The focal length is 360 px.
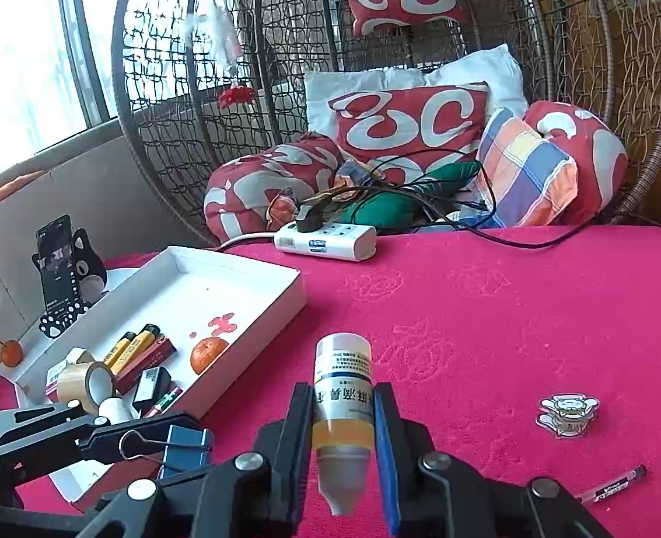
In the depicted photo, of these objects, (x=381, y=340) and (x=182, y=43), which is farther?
(x=182, y=43)

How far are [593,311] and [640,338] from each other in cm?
5.4

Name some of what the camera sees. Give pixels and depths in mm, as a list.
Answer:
- cartoon sticker (567, 413): 176 mm
- power strip (325, 243): 426 mm
- small dropper bottle (343, 418): 101 mm
- black pen (611, 485): 129 mm
- stand (88, 260): 476 mm

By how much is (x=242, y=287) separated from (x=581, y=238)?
411 millimetres

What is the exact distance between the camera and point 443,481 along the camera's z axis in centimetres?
6.8

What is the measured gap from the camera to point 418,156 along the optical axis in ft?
2.49

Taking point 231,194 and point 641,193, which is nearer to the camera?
point 641,193

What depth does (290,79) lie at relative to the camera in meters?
0.90

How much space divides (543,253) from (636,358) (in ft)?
0.56

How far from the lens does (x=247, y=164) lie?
2.007ft

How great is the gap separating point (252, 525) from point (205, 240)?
0.56 meters

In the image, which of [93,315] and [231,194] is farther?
[231,194]

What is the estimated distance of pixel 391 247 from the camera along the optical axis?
43.3 cm

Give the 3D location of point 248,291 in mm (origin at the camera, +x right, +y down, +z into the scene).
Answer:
(-96, 26, 414)

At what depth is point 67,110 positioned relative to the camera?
0.71 m

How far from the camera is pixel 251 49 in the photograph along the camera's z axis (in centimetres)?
80.8

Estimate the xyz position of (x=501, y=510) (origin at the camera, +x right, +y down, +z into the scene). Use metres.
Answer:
(0.038, 0.053, 0.060)

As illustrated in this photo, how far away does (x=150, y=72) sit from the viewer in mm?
598
